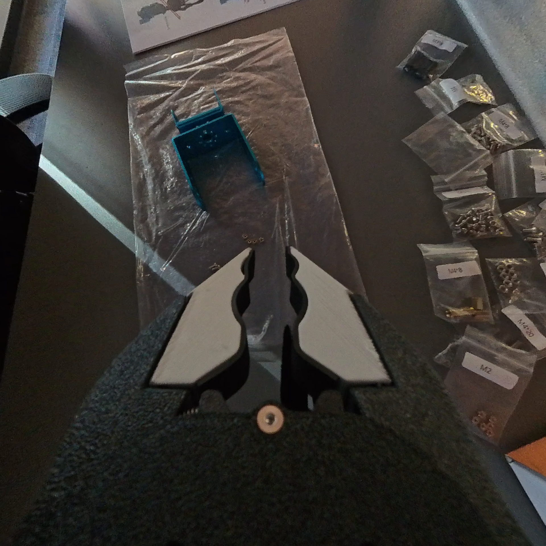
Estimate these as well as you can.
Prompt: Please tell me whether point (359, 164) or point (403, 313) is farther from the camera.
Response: point (359, 164)

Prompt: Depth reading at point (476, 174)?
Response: 18.3 cm

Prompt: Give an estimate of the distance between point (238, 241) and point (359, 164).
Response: 12.3 cm

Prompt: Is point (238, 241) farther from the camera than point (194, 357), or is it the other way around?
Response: point (238, 241)

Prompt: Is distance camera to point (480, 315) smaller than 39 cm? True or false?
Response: true

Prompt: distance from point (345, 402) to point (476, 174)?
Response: 21.8 cm

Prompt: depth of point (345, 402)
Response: 6.4 cm

